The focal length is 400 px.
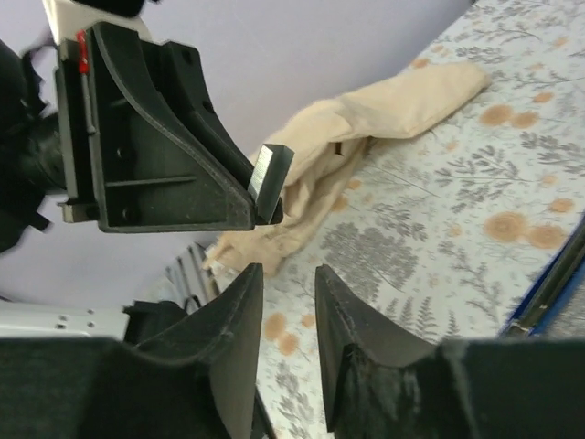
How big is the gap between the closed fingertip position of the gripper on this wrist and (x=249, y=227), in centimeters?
2.7

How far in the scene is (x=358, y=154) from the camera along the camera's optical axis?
0.62 m

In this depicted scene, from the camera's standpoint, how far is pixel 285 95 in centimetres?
70.1

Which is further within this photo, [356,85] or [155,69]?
[356,85]

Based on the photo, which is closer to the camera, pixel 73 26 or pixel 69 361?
pixel 69 361

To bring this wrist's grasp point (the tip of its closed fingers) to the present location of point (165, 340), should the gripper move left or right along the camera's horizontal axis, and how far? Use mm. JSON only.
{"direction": "left", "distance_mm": 23}

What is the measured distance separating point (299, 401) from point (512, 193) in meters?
0.33

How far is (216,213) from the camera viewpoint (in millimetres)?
171

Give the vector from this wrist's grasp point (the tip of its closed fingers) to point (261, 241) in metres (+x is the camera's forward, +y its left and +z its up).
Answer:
(0.442, 0.044, -0.014)

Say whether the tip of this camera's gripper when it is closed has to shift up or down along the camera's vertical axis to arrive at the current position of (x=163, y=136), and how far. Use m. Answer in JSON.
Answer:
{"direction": "up", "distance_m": 0.059}

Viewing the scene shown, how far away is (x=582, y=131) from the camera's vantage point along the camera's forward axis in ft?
1.42

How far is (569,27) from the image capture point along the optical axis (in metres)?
0.54

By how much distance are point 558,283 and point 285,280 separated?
0.33 meters

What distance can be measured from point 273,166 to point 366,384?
0.12 meters

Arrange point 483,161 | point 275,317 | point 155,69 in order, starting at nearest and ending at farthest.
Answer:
point 155,69 < point 483,161 < point 275,317

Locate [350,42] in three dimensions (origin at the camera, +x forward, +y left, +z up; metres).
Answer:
(0.705, -0.103, 0.315)

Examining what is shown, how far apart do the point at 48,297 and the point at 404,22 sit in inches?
32.34

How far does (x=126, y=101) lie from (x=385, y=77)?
0.67 metres

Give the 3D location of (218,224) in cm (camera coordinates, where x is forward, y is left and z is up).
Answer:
(17.1, 3.2, -0.2)

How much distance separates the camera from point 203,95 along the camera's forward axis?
0.22m

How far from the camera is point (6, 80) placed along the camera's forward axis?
22.1 centimetres

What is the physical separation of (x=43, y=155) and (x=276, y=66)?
503 millimetres

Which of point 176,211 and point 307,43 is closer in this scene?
point 176,211

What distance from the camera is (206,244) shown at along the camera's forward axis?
762 millimetres

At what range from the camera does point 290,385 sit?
1.494 ft

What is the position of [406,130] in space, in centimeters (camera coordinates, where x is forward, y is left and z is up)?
(57.3, -16.5, 12.9)

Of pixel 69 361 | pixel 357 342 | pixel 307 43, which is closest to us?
pixel 69 361
